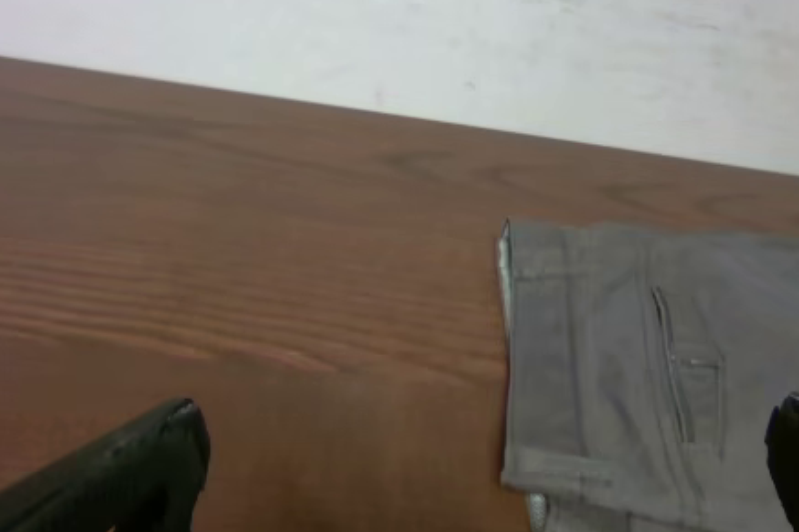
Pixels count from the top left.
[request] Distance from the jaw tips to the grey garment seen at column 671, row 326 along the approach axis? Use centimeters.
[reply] around 25.4 centimeters
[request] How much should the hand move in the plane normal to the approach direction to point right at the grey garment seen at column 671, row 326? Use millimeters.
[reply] right by 121 millimeters / down by 168 millimeters
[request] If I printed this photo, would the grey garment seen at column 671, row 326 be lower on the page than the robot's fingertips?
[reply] no
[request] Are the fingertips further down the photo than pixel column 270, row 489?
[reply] no
